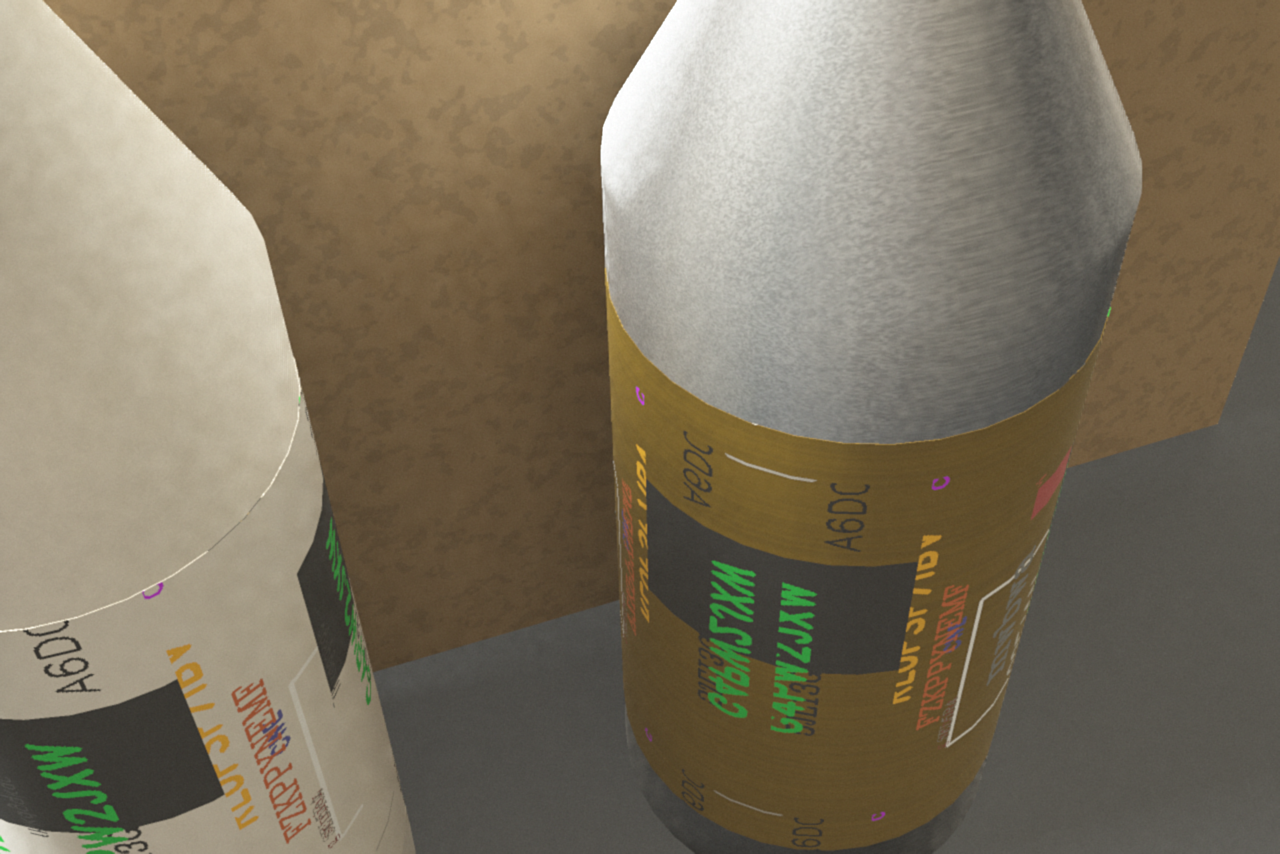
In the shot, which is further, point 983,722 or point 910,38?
point 983,722

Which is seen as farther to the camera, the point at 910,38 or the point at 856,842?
the point at 856,842

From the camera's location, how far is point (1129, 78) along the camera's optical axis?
0.847 ft

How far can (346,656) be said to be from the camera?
0.705ft

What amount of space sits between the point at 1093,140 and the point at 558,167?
8.4 centimetres

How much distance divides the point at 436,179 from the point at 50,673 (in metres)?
0.089

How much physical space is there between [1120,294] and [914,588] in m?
0.117

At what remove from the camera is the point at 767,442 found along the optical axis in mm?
189

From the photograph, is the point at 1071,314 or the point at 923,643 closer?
the point at 1071,314

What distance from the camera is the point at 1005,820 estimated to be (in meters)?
0.277

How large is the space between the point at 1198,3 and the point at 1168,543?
11.6cm

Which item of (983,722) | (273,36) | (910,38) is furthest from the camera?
(983,722)

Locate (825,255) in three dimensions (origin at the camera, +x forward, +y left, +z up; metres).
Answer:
(0.170, -0.020, 0.019)

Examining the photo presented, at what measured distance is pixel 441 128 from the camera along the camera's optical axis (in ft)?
0.718

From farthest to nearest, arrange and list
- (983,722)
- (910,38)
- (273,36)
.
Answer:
(983,722) > (273,36) > (910,38)

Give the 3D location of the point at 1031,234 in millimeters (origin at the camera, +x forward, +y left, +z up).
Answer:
(171, -43, 21)

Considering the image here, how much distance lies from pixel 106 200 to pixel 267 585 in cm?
5.3

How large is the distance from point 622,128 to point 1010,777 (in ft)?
0.503

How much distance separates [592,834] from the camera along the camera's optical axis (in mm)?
276

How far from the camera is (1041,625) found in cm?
30.5

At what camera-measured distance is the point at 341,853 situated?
23.1 centimetres

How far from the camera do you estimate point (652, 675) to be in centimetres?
24.6

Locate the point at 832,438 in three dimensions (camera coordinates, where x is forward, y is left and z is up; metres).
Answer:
(0.185, -0.023, -0.001)
